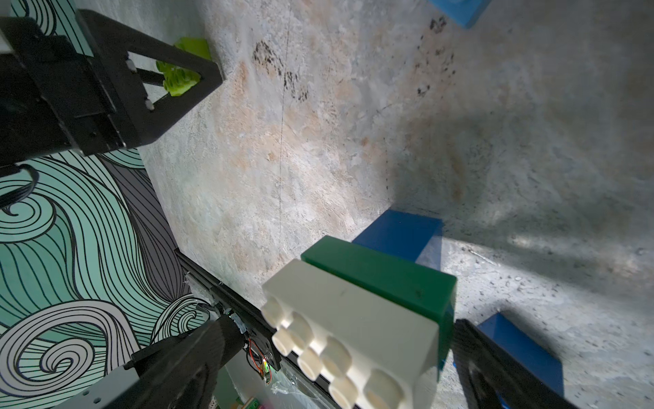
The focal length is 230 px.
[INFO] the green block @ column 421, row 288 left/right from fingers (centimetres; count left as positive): -3.0
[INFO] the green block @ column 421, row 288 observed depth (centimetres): 8.0
